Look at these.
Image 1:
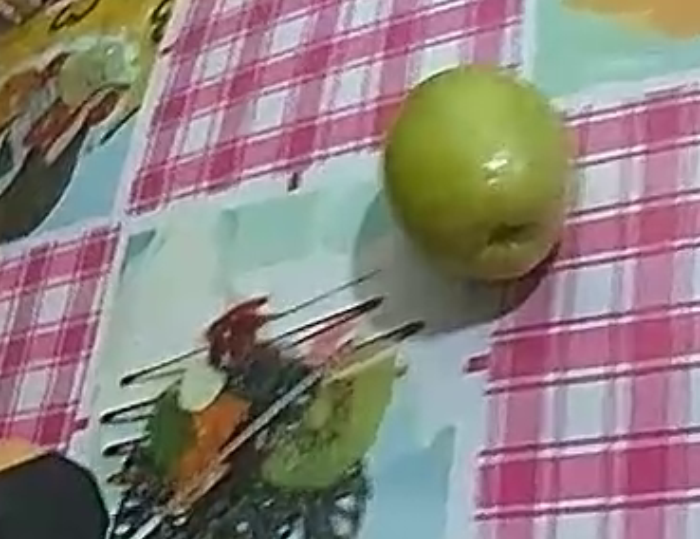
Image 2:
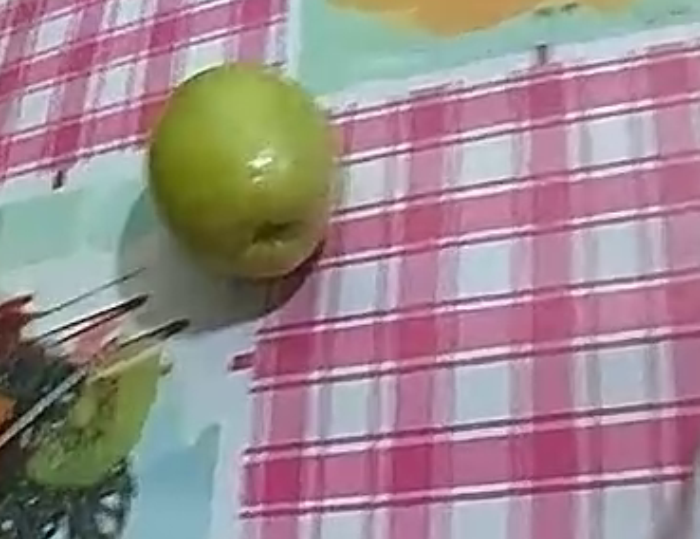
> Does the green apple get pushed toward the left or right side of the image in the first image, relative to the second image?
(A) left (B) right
(B)
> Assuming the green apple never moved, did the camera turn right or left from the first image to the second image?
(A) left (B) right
(B)
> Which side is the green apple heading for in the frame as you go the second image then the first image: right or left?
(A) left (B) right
(B)
